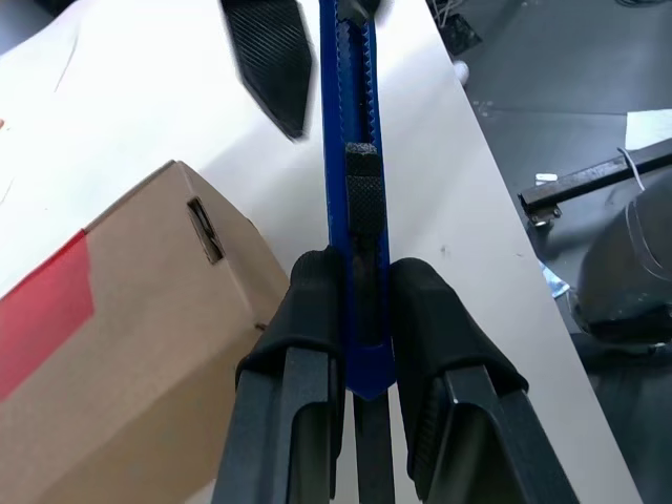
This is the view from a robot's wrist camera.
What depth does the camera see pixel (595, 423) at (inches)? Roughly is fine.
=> 5in
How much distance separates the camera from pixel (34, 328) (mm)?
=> 158mm
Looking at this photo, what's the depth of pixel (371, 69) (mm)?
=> 110mm
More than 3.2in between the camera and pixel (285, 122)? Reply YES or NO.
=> YES
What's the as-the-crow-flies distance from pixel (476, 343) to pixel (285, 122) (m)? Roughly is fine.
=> 0.08m
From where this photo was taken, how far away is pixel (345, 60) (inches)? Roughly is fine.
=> 4in
